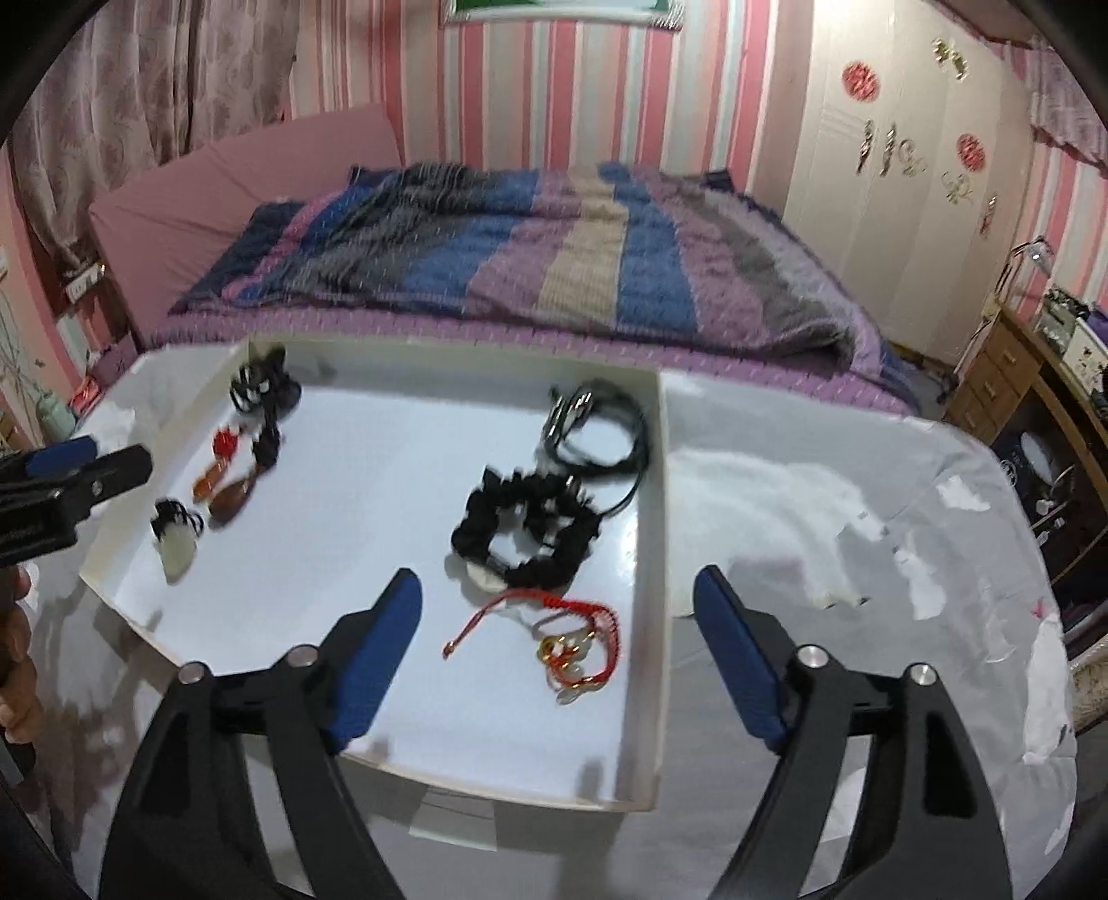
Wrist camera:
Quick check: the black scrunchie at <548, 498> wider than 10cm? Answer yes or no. no
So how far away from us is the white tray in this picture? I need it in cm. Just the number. 26.5
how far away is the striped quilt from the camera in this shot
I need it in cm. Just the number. 103.3
